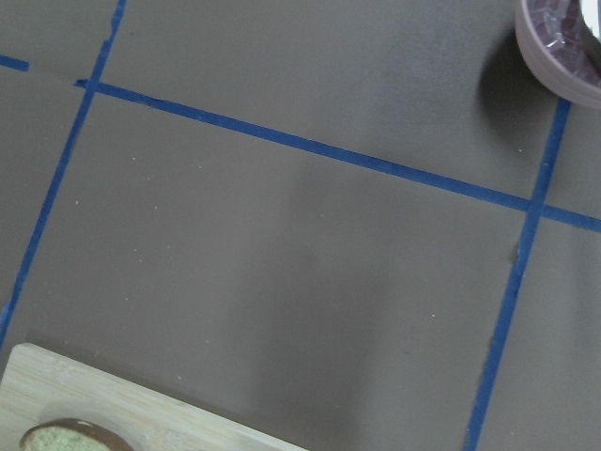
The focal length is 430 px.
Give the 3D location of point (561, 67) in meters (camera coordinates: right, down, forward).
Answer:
(0.173, -0.105, 0.289)

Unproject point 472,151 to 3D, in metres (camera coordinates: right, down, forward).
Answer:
(0.141, -0.059, 0.357)

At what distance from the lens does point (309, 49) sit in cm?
38.6

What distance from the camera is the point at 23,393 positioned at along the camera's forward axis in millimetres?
368

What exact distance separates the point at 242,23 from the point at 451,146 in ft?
0.71

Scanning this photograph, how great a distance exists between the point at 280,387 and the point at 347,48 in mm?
295

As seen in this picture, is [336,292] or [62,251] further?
[62,251]

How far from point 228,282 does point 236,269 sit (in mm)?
13

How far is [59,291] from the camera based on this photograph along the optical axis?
391 mm

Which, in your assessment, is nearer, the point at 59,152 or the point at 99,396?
the point at 99,396

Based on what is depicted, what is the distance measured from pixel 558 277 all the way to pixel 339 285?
6.69 inches

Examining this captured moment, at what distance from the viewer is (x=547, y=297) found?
337 mm

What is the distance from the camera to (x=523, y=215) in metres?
0.35

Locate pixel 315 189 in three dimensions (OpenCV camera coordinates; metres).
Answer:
(0.012, -0.030, 0.371)

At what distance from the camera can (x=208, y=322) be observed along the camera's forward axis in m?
0.37

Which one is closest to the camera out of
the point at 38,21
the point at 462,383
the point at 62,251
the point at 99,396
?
the point at 462,383

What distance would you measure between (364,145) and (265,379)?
0.21 meters

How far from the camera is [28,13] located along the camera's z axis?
42.9 cm

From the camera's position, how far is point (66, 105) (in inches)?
16.19

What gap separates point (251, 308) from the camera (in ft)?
1.20

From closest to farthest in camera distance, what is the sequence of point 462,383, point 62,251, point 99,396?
1. point 462,383
2. point 99,396
3. point 62,251

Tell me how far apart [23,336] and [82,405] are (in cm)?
9.0
